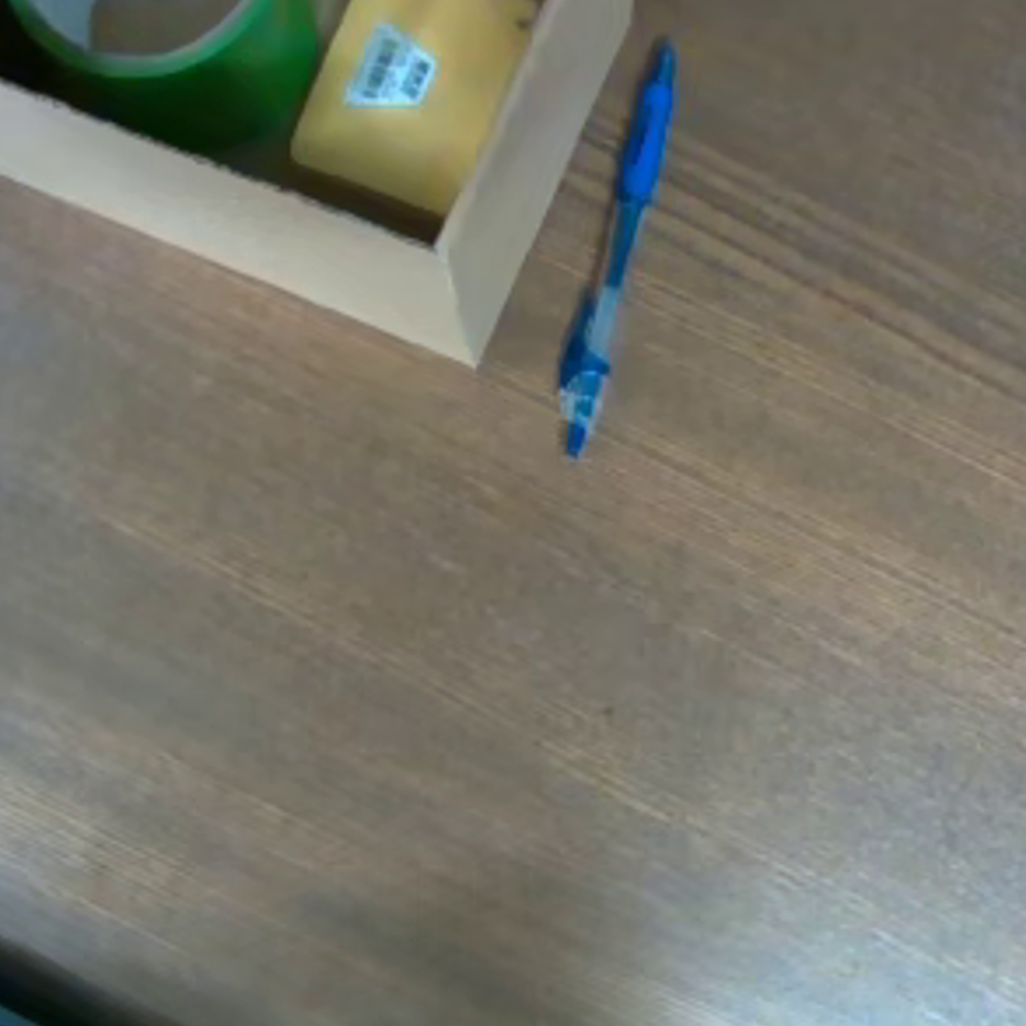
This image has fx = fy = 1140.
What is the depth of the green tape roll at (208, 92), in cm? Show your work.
Physical size ≈ 8.4 cm
Opposite edges: (57, 59), (316, 59)
Size in the image = 316 - 57 = 259 px
Distance from the camera = focal length · physical size / size in the image = 1140 · 8.4 / 259 = 37.0 cm
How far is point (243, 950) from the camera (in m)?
0.377
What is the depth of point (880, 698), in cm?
37.4
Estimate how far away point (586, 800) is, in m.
0.375
